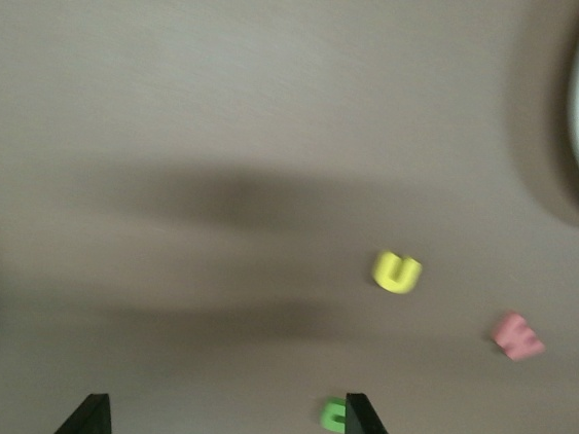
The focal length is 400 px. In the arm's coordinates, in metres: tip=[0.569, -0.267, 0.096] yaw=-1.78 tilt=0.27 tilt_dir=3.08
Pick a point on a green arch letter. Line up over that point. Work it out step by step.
Green arch letter: at (333, 413)
Spot straight below the gripper: (231, 292)
Gap right in the image ≈ 0.071 m
Gap up in the image ≈ -0.097 m
Image right, in the arm's axes = (cos(yaw), sin(yaw)) = (cos(-1.78), sin(-1.78)) = (-0.208, -0.978)
Image up, in the arm's axes = (-sin(yaw), cos(yaw)) = (0.978, -0.208)
Move = gap right · image right + gap up · image up = 0.071 · (-0.208, -0.978) + (-0.097) · (0.978, -0.208) = (-0.110, -0.049) m
New position = tip + move = (0.569, -0.267) + (-0.110, -0.049) = (0.459, -0.316) m
Length of the move = √((-0.110)² + (-0.049)²) = 0.120 m
Lined up already (within 0.02 m)? 0.120 ≥ 0.02, so no
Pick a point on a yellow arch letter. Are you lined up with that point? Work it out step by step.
Yellow arch letter: at (395, 272)
Spot straight below the gripper: (231, 292)
Gap right in the image ≈ 0.108 m
Gap up in the image ≈ 0.011 m
Image right, in the arm's axes = (cos(yaw), sin(yaw)) = (cos(-1.78), sin(-1.78)) = (-0.208, -0.978)
Image up, in the arm's axes = (-sin(yaw), cos(yaw)) = (0.978, -0.208)
Move = gap right · image right + gap up · image up = 0.108 · (-0.208, -0.978) + 0.011 · (0.978, -0.208) = (-0.012, -0.108) m
New position = tip + move = (0.569, -0.267) + (-0.012, -0.108) = (0.557, -0.375) m
Length of the move = √((-0.012)² + (-0.108)²) = 0.109 m
Lined up (within 0.02 m)? 0.109 ≥ 0.02, so no
